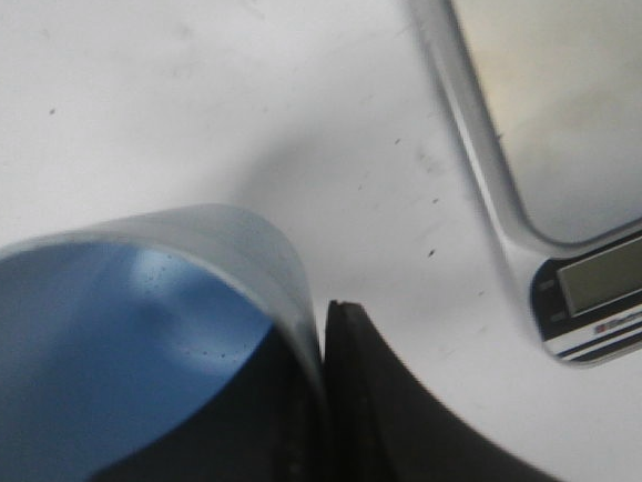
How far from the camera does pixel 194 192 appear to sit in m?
0.232

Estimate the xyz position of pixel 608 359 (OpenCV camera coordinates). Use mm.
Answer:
(114, 47, 220)

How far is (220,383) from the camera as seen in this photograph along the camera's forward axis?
0.183 m

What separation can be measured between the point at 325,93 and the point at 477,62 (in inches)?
2.56

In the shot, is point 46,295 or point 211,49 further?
point 211,49

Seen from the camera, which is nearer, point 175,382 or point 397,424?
point 397,424

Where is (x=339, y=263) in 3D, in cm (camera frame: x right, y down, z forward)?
(0.8, 1.0, 23.7)

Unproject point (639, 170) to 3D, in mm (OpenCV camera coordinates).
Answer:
(112, -25, 192)

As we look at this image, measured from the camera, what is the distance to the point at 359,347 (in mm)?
95

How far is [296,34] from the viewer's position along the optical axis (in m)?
0.220

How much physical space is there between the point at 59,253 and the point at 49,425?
0.145 ft

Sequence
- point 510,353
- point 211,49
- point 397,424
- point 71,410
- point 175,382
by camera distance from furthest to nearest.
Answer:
point 510,353 > point 211,49 > point 175,382 > point 71,410 > point 397,424

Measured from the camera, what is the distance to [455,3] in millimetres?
182

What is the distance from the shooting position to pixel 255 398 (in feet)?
0.262

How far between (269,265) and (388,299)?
69mm

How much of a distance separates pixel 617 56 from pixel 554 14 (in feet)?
0.084

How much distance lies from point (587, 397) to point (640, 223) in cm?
9.0

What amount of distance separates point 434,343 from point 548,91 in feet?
0.379

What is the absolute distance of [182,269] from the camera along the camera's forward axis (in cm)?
18.6

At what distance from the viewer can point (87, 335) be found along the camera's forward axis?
0.517ft

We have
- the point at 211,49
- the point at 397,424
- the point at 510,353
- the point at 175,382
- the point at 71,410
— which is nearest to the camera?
the point at 397,424

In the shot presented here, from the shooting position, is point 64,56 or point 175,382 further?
point 64,56

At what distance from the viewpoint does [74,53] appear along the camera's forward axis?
222 mm
